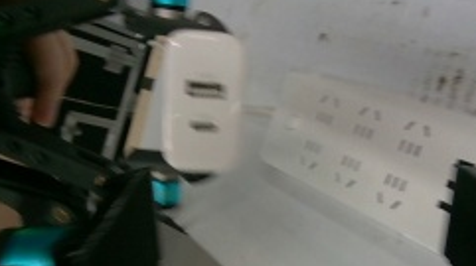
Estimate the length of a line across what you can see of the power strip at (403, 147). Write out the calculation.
Real size ≈ 8.8 cm
Edges: (379, 222), (419, 102)
Size in pixels = √((419 − 379)² + (222 − 102)²) = 126 px
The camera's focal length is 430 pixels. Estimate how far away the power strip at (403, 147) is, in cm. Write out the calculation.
Depth = focal length × real size ÷ size in pixels = 430 × 8.8 ÷ 126 = 30.0 cm
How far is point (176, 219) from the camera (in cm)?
55.0
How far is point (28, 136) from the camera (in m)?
0.170
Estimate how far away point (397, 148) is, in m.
0.302
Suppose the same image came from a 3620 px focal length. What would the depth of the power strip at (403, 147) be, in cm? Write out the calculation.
Depth = focal length × real size ÷ size in pixels = 3620 × 8.8 ÷ 126 = 252.8 cm
